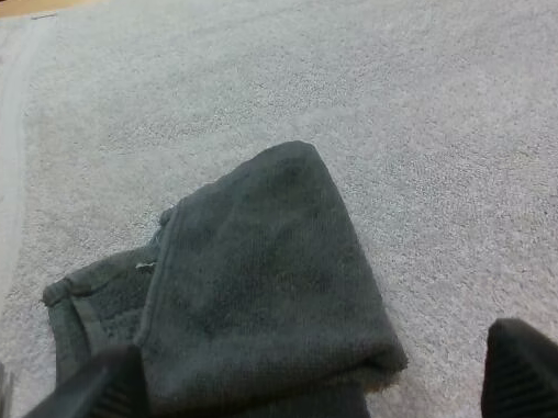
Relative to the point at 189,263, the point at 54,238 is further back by 0.07m.
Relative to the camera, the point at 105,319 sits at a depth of 0.29m.
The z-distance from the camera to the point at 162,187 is 0.36m.
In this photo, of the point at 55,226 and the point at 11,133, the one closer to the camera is the point at 55,226.
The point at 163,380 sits 0.25m from the camera.
